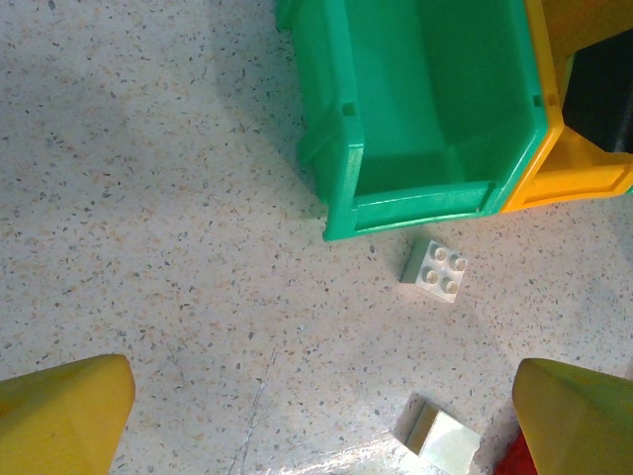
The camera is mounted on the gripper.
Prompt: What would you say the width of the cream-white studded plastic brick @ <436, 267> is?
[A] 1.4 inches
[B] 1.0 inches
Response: A

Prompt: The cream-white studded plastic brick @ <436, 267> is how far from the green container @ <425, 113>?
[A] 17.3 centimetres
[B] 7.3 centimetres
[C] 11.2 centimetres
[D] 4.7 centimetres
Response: C

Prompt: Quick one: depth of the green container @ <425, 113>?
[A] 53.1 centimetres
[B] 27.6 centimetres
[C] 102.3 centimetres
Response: B

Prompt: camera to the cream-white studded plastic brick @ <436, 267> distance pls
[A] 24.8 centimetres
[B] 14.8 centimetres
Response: A

